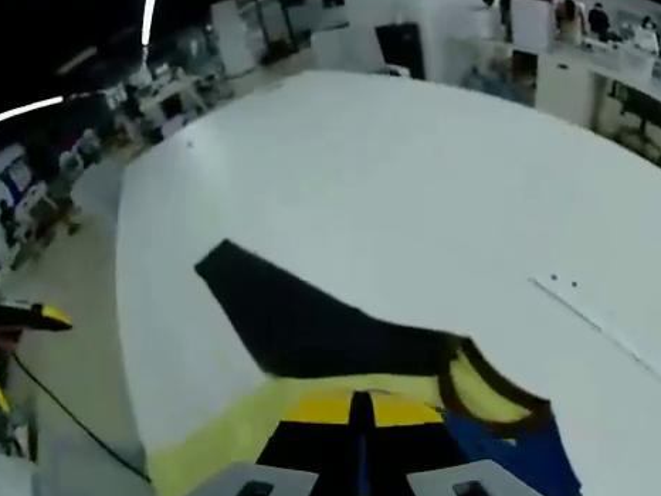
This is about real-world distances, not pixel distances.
Please estimate how far the point at (370, 179) lies from the point at (318, 84). Answer: 93.4 centimetres.
For this photo, is the point at (311, 274) or the point at (370, 179) closer to the camera? Answer: The point at (311, 274).
Distance to the point at (261, 214) exceeds distance to the point at (519, 329) by how much? Answer: 29.3 centimetres.
